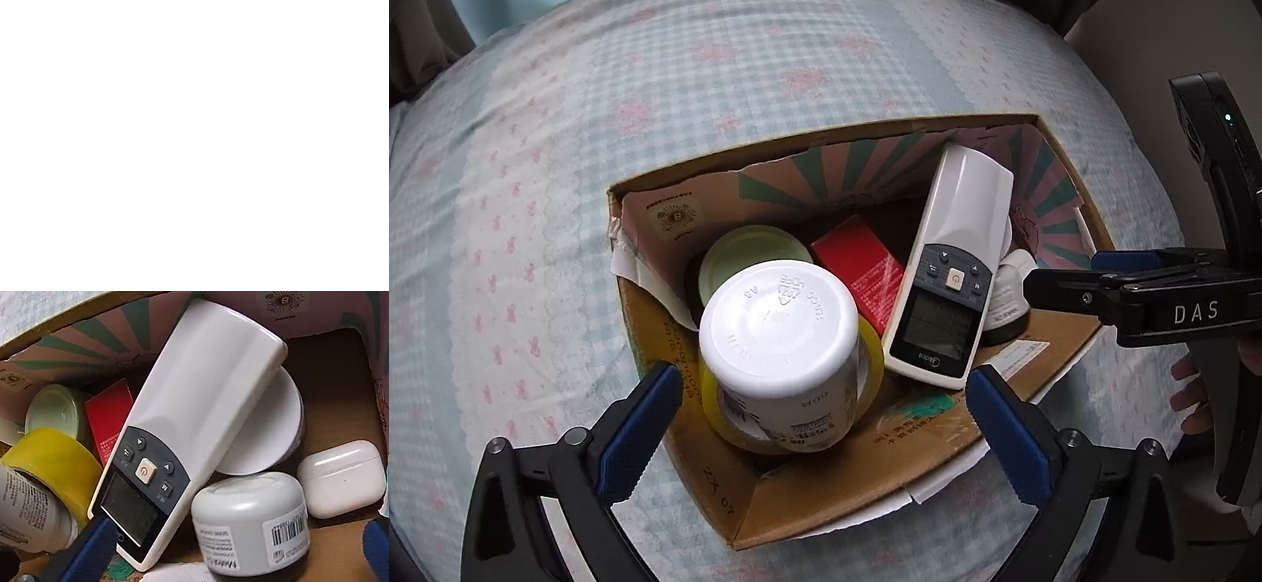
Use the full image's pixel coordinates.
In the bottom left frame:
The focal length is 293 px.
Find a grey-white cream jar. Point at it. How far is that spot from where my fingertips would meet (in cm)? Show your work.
Where the fingertips would meet: pixel (236, 511), depth: about 12.9 cm
Grey-white cream jar: pixel (254, 525), depth: about 12.4 cm
Forward = object depth - fingertip depth = 12.4 - 12.9 = -0.5 cm
Right of the fingertips: about 0.8 cm
Down from the fingertips: about 0.5 cm
Total distance = sqrt(forward^2 + right^2 + down^2) = sqrt((-0.5)^2 + 0.8^2 + 0.5^2) = 1.1 cm
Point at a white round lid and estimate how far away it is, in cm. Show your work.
Pixel: (266, 430)
Opposite edges: (245, 475), (298, 391)
Apparent size = sqrt((298 - 245)^2 + (475 - 391)^2) = 99 px
Physical size: about 5.2 cm
Depth = focal length * physical size / apparent size = 293 * 5.2 / 99 = 15.4 cm
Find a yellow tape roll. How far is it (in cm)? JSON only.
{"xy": [56, 463], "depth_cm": 16.6}
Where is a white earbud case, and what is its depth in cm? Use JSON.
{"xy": [342, 477], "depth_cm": 17.1}
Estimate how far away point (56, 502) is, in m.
0.168
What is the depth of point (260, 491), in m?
0.131
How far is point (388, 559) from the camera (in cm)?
8.2
